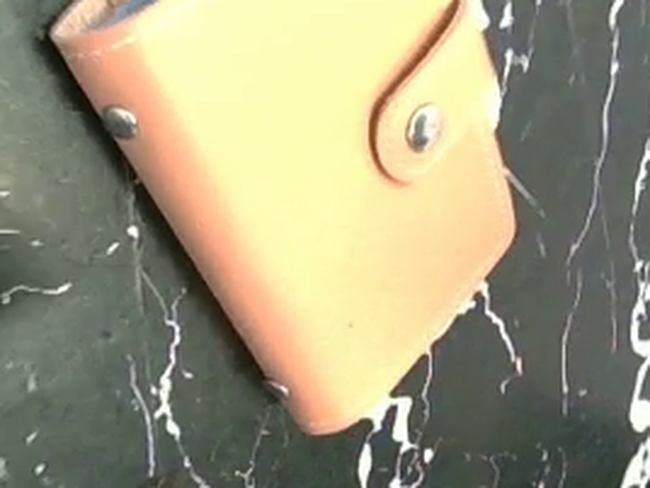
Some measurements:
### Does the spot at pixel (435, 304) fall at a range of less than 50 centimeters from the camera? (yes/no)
yes

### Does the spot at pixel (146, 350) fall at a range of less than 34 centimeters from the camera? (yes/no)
yes

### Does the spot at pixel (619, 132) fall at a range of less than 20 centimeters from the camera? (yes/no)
no

